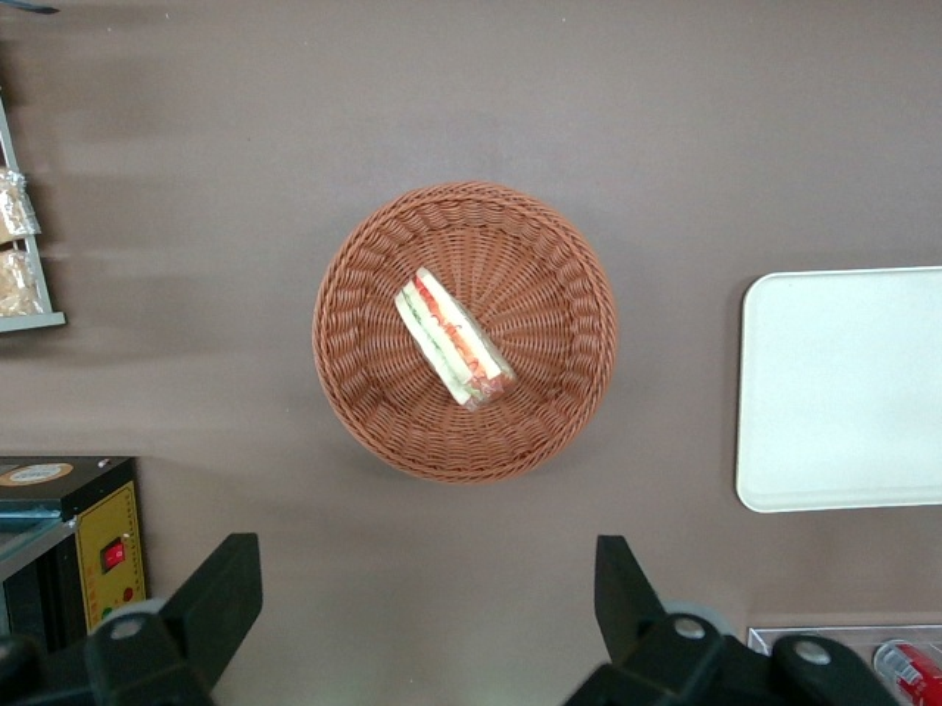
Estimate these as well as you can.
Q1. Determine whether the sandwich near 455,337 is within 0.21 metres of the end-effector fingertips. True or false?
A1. False

